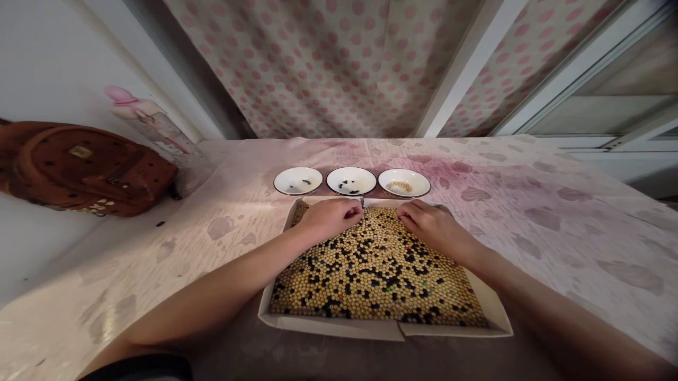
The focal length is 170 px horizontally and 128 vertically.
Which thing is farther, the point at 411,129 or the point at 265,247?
the point at 411,129

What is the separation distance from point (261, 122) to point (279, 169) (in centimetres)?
39.0

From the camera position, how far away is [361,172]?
16.42 inches

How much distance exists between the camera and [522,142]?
0.54 meters

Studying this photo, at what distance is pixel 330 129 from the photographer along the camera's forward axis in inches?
27.04

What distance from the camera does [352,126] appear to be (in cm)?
65.5

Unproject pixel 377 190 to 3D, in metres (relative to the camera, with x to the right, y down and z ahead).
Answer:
(0.106, 0.006, 0.384)

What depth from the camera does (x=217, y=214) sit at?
36.1 cm

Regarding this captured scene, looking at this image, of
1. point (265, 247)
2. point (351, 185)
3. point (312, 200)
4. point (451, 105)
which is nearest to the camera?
point (265, 247)

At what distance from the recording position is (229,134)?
28.15 inches

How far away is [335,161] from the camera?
0.49 m

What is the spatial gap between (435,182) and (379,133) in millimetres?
444

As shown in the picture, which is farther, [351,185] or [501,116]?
[501,116]

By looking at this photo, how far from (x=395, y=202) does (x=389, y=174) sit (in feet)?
0.31

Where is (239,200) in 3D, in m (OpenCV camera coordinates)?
(-0.212, 0.037, 0.382)

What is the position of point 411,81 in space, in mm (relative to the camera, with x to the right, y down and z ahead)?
(246, -433, 505)

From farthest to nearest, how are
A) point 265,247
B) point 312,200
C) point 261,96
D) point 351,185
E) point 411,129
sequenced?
point 411,129
point 261,96
point 351,185
point 312,200
point 265,247

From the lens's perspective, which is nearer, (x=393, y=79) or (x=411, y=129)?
(x=393, y=79)

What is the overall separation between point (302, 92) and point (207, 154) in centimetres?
41.5

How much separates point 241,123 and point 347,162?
50.3 cm

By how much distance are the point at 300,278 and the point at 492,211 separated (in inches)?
16.44

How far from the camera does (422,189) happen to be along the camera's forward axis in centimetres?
37.0

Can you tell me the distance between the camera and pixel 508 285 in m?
0.20
